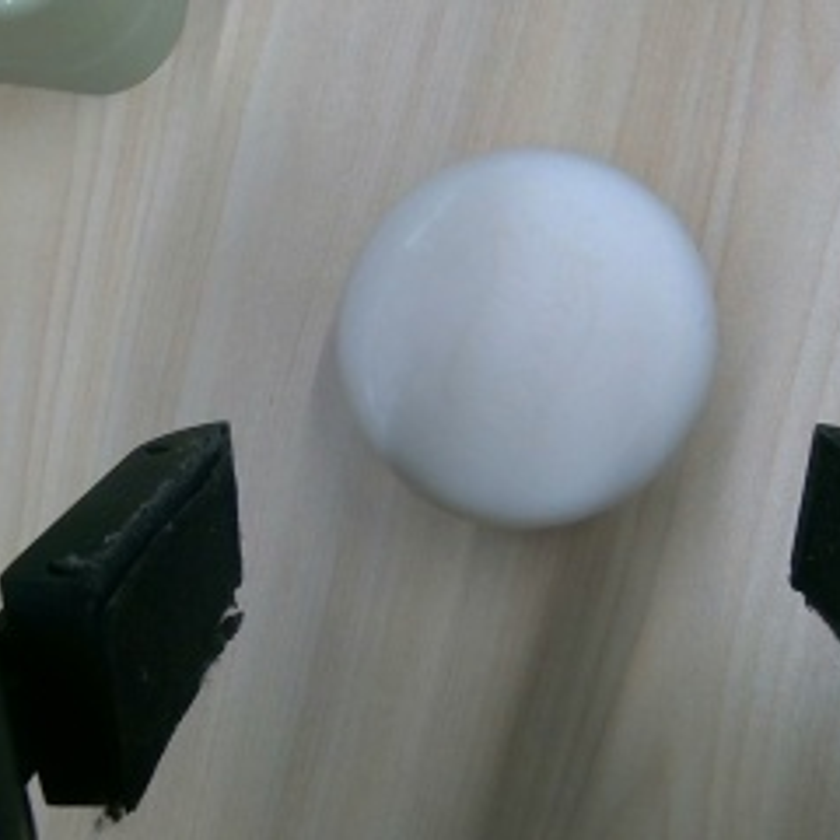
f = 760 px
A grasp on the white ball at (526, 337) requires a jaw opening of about 0.061 meters.
